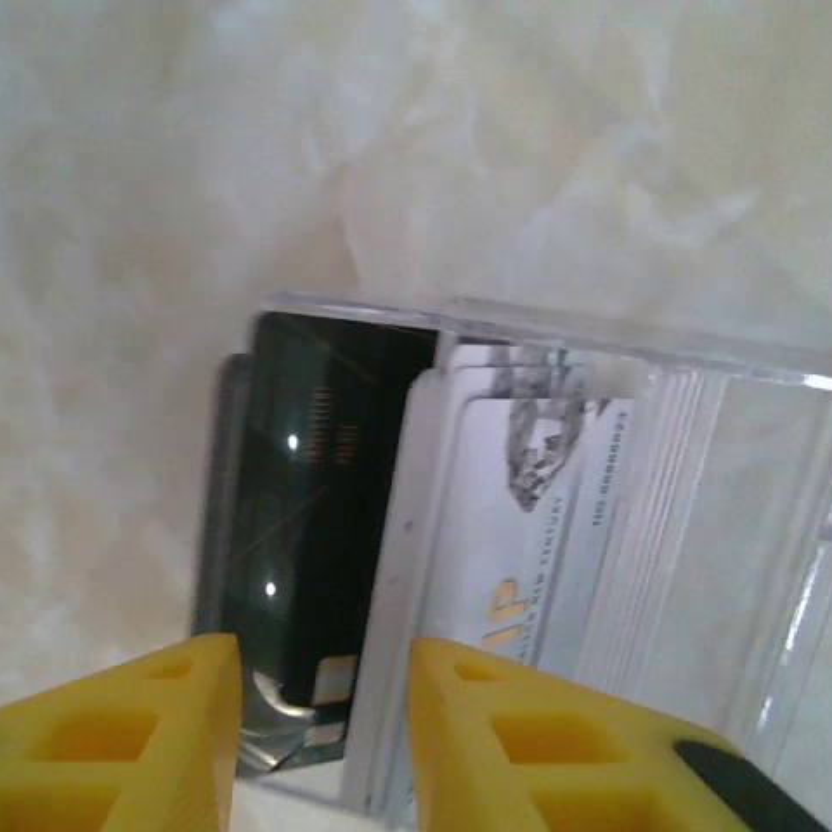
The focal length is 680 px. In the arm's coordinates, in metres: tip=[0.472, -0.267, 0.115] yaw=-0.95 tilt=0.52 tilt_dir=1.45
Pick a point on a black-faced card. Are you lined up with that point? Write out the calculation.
Black-faced card: pixel (312, 486)
Spot straight below the gripper: (383, 603)
Offset right in the image ≈ -0.015 m
Offset up in the image ≈ 0.018 m
Image right, in the arm's axes = (cos(yaw), sin(yaw)) = (cos(-0.95), sin(-0.95)) = (0.582, -0.813)
Image up, in the arm's axes = (-sin(yaw), cos(yaw)) = (0.813, 0.582)
Move = offset right × image right + offset up × image up = -0.015 × (0.582, -0.813) + 0.018 × (0.813, 0.582) = (0.006, 0.023) m
New position = tip + move = (0.472, -0.267) + (0.006, 0.023) = (0.478, -0.244) m
Distance to move = √(0.006² + 0.023²) = 0.024 m
Lined up (within 0.02 m)? 0.024 ≥ 0.02, so no
